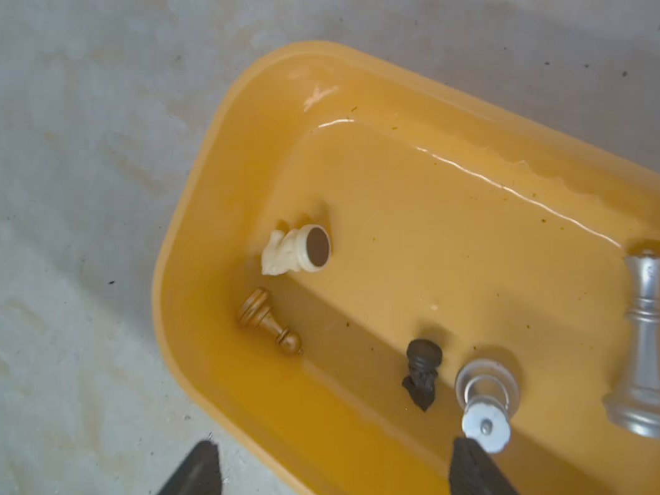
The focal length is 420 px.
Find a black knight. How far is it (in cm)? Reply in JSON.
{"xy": [422, 372], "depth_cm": 20.9}
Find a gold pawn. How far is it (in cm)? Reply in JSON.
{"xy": [265, 319], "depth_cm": 24.1}
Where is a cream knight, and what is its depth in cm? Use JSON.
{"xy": [294, 251], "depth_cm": 22.7}
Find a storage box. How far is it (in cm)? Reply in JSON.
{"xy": [393, 115], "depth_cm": 22.8}
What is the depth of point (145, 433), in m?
0.288
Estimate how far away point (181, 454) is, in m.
0.277
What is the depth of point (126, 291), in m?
0.298
